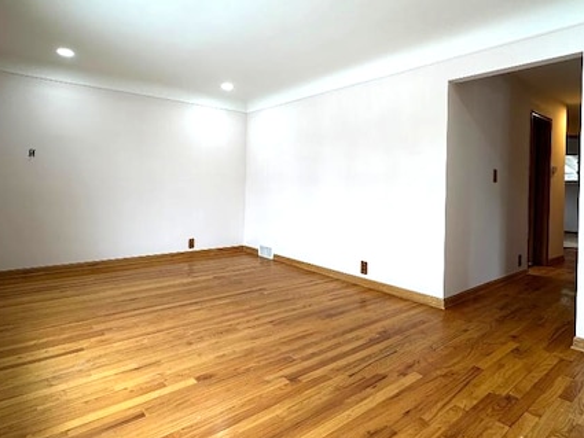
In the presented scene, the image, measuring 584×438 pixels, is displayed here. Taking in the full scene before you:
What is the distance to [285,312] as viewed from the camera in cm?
302

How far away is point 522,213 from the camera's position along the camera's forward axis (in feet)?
14.8

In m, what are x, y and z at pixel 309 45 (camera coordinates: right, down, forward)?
(0.15, -1.64, 3.13)

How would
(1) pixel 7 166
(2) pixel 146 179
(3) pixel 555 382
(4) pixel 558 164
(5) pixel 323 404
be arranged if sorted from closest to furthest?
(5) pixel 323 404 < (3) pixel 555 382 < (1) pixel 7 166 < (2) pixel 146 179 < (4) pixel 558 164

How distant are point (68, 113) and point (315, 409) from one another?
4.02m

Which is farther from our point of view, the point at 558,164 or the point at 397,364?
the point at 558,164

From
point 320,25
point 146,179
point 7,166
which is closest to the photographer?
point 320,25

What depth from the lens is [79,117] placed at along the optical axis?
385 cm

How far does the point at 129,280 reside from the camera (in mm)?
3721

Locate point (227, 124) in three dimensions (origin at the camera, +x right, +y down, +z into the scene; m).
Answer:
(-1.03, -1.49, 5.21)

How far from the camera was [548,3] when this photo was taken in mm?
2403

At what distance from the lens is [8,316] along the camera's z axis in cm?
261

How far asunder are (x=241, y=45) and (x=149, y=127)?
1.98 m

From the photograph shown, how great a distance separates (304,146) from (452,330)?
268 centimetres

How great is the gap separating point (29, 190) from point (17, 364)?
241 centimetres

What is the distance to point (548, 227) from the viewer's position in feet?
16.8

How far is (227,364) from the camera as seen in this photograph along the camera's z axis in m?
2.14

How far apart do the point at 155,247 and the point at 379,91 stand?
3.42m

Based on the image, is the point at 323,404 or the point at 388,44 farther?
the point at 388,44

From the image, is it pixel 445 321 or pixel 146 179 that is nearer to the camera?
pixel 445 321

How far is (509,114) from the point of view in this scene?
4034 mm

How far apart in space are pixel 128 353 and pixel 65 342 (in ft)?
1.60

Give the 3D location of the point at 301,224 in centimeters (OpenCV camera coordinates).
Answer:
(10, 5, 462)
